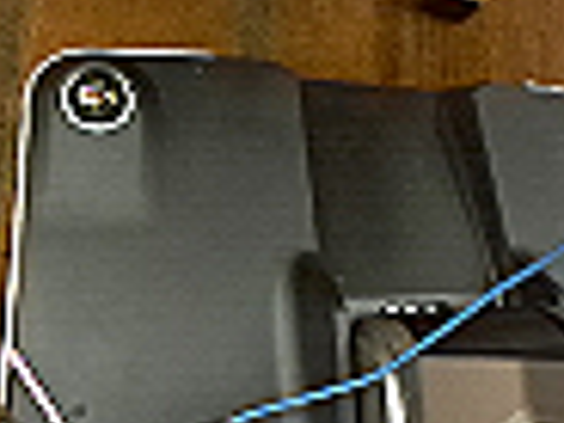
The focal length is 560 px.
Measure the spot at (x=475, y=229) to the spot at (x=554, y=58), straight line. Give it in cm. Leave out the unit.
59.4
What is the distance between the spot at (x=64, y=21) and the spot at (x=137, y=389), measured point to point in cm? Leave out the unit.
54.5
Which would the camera see as farther away: the spot at (x=137, y=389) or the spot at (x=554, y=58)?
spot at (x=554, y=58)
Judging from the image, how far is the spot at (x=205, y=285) from the spot at (x=64, y=315) in cm? Leave out the unit.
10.0
Does the camera see the spot at (x=64, y=315) at a greater distance than the spot at (x=505, y=113)? Yes or no?
No
Relative to the camera, is the spot at (x=64, y=21) farther off than the spot at (x=205, y=285)? Yes or no?
Yes
Give me the range from the camera to the spot at (x=475, y=229). Give it in cm. Leave out the unit.
54.0
